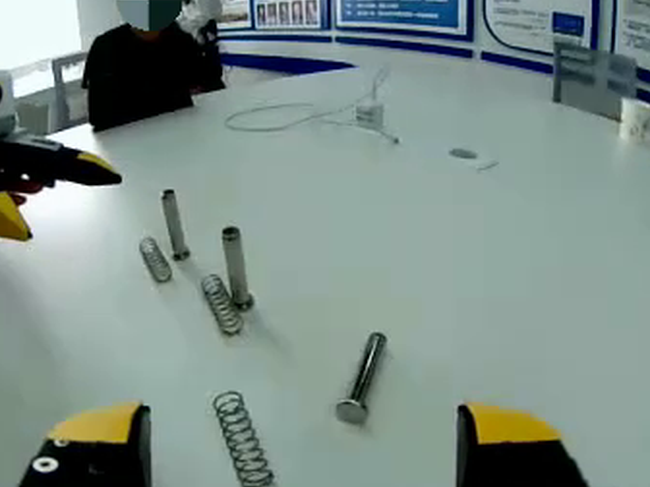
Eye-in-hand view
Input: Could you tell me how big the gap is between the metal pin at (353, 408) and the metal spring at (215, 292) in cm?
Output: approximately 8 cm
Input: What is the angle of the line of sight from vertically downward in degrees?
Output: approximately 58°
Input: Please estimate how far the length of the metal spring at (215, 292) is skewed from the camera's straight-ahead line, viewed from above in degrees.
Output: approximately 31°
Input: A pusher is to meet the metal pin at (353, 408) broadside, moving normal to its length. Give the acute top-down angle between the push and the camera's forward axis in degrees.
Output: approximately 67°
